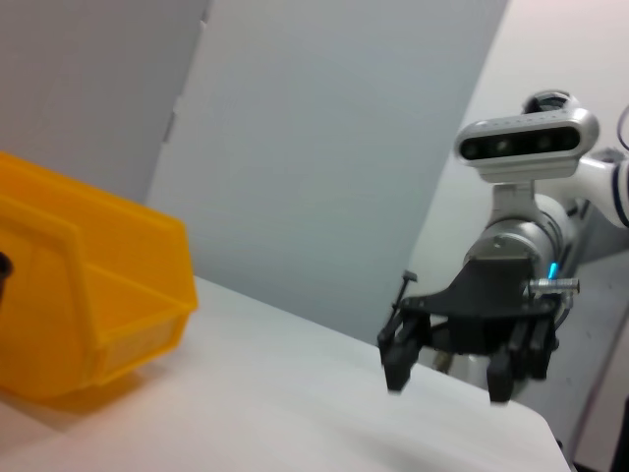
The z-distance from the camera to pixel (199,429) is 16.4 inches.
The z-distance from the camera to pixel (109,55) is 25.7 inches.
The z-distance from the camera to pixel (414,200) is 33.5 inches.
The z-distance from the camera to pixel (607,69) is 91.4 inches.
